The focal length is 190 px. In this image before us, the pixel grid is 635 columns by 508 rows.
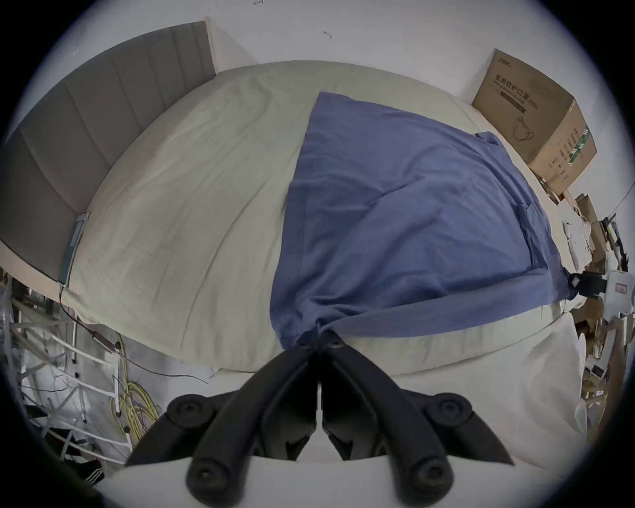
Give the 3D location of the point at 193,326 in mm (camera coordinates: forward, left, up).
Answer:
(142, 116, -67)

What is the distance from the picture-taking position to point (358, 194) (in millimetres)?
210

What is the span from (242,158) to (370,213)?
0.19 m

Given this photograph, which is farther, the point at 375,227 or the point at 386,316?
the point at 375,227

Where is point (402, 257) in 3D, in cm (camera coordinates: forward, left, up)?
(17.5, -8.4, -0.2)

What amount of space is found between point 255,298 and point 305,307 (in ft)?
0.15

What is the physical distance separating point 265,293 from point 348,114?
0.36 meters

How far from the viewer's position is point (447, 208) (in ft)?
0.69

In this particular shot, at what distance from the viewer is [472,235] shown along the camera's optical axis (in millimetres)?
194

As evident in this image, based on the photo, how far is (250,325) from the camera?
148 mm

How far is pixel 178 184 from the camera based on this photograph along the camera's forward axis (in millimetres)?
211

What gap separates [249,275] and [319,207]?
10.0cm

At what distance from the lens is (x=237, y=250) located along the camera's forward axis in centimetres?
17.5

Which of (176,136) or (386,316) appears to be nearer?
(386,316)

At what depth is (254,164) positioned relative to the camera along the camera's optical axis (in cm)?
22.5

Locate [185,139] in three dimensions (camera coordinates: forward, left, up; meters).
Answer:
(0.262, 0.259, 0.226)

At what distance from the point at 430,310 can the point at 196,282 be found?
0.740 feet

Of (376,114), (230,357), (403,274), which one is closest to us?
(230,357)

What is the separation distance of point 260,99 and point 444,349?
0.56m

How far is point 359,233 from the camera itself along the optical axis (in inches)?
7.36

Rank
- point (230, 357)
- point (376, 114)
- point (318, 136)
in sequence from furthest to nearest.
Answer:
point (376, 114)
point (318, 136)
point (230, 357)

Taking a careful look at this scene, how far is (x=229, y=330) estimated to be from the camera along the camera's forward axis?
0.14 m

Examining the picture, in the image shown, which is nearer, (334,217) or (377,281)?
(377,281)
